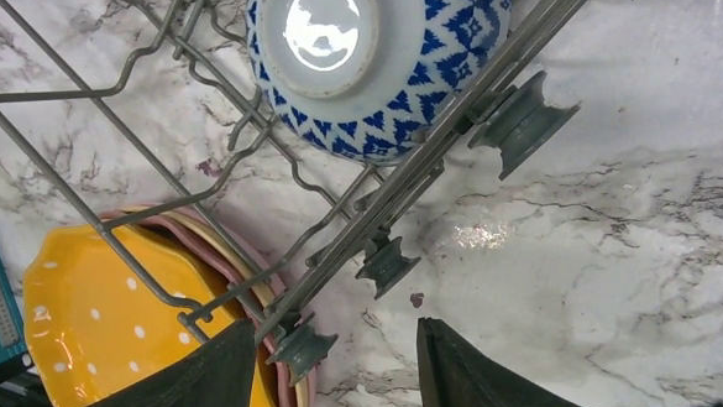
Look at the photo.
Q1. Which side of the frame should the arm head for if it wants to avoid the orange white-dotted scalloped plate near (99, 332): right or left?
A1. Right

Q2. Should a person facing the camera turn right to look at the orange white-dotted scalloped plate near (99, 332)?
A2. Yes

